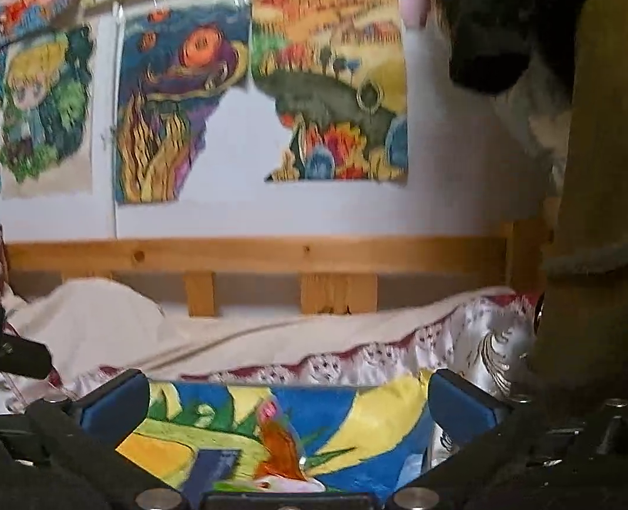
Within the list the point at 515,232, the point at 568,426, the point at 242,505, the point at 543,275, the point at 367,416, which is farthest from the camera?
the point at 515,232

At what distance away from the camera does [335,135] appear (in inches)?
28.23

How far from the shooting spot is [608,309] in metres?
0.25

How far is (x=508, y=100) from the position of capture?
480 mm

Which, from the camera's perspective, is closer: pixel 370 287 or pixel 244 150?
pixel 370 287

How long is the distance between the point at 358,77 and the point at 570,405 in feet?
1.98

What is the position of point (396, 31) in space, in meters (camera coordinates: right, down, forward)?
(0.146, -0.384, 0.680)

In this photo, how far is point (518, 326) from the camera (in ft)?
1.36

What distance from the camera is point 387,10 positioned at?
2.221 feet

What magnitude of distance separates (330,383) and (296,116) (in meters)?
0.44

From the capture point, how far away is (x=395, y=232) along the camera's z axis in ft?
2.39

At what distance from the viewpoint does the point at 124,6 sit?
710 mm

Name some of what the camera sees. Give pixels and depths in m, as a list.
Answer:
- blue pack (217,468): 0.363 m

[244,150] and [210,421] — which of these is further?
[244,150]

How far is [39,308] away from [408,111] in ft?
2.29

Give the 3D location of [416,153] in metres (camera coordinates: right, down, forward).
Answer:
(0.171, -0.169, 0.707)

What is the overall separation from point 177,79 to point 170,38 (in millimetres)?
87

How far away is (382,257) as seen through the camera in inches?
26.37
